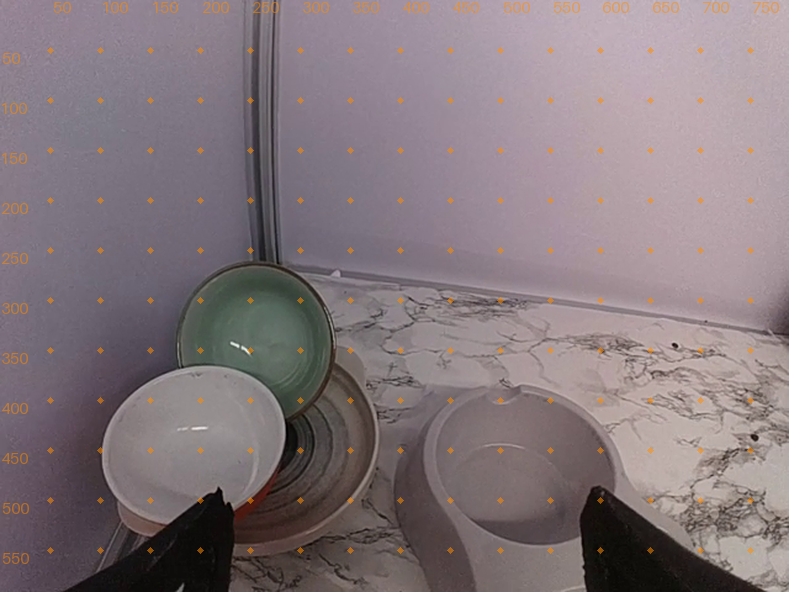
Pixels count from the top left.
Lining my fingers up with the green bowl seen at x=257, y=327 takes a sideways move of 11.4 cm left.
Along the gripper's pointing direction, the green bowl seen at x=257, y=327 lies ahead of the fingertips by 21.0 cm.
